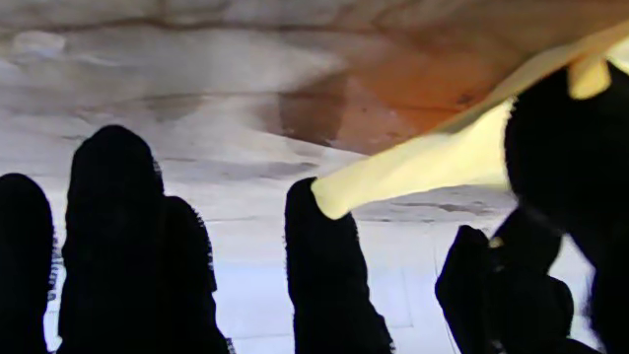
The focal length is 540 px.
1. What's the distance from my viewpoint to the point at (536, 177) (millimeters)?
~79mm.
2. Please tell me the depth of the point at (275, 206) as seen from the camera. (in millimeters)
~216mm.
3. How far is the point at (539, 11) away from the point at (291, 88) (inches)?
~1.7in.
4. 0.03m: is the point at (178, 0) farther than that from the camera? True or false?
True.
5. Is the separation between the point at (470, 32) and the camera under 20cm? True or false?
True.
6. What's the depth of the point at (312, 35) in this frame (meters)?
~0.083m.
